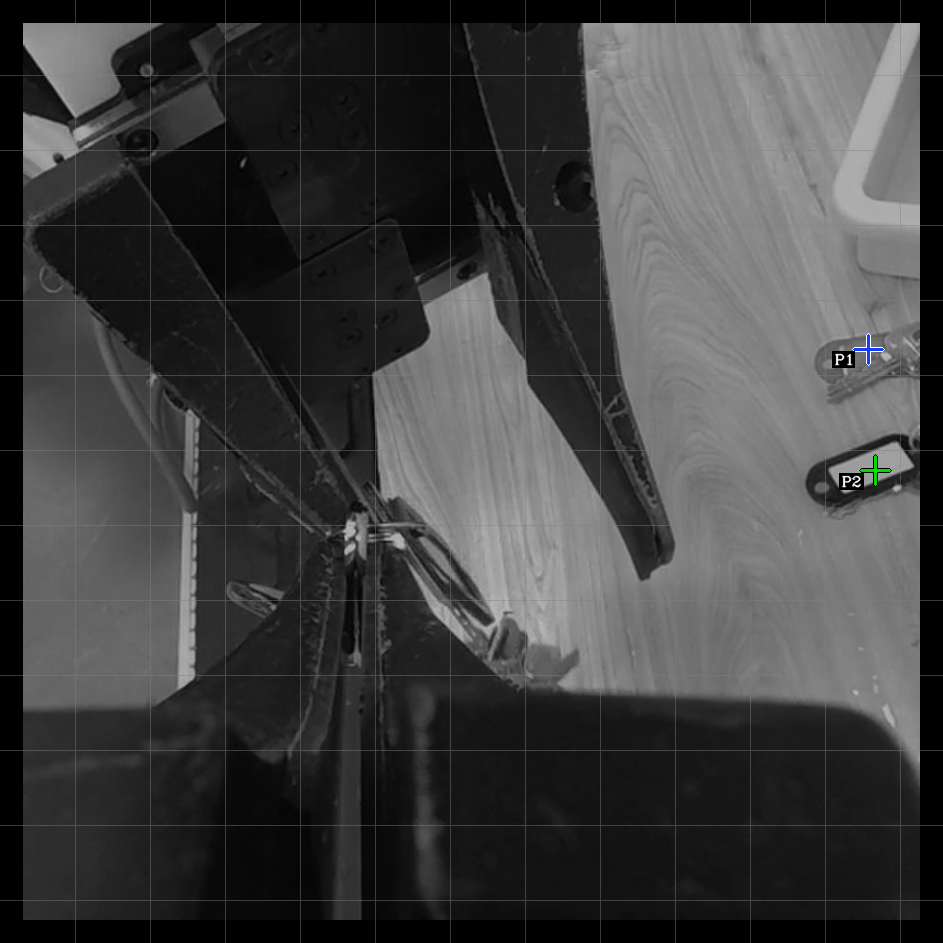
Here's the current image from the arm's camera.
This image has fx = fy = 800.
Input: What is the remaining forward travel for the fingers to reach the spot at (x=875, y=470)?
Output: The spot at (x=875, y=470): 14.1 cm.
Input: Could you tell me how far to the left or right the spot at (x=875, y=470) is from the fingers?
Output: About 23.3 cm right.
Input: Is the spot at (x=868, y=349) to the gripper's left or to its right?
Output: Right, that's it.
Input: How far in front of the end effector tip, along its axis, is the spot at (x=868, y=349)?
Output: About 19.7 cm.
